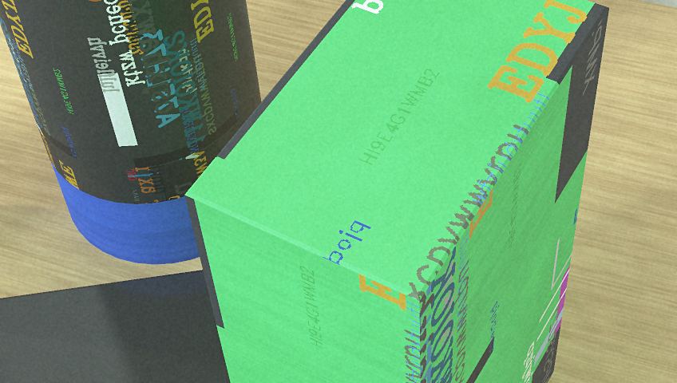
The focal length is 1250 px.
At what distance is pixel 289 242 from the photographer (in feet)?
0.925

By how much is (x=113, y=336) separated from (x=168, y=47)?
0.122 metres

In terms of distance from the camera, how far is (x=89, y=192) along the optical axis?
0.480 m

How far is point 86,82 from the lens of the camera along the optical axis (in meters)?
0.426

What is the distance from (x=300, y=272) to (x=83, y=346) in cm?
21.0

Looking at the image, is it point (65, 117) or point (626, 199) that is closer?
point (65, 117)

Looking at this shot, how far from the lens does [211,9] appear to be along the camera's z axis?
0.424m

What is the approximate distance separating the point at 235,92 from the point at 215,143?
0.021 meters

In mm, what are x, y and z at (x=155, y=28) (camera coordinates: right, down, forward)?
(-60, -54, 411)

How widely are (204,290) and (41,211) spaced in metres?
0.088

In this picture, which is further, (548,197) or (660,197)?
(660,197)

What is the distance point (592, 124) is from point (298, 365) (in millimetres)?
258

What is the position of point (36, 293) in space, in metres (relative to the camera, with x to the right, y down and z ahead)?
(-0.119, 0.040, 0.494)

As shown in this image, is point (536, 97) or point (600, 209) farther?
point (600, 209)

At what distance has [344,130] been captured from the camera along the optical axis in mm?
301

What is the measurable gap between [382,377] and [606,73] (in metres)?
0.294

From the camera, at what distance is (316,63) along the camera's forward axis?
1.034 feet

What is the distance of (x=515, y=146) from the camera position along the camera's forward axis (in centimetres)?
29.5

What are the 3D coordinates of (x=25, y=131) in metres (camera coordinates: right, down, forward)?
(-0.140, -0.027, 0.558)

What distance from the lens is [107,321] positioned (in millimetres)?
482

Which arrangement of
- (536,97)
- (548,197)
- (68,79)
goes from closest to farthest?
(536,97)
(548,197)
(68,79)

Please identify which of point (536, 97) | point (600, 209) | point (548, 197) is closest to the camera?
point (536, 97)

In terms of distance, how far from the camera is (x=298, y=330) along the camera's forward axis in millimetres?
312
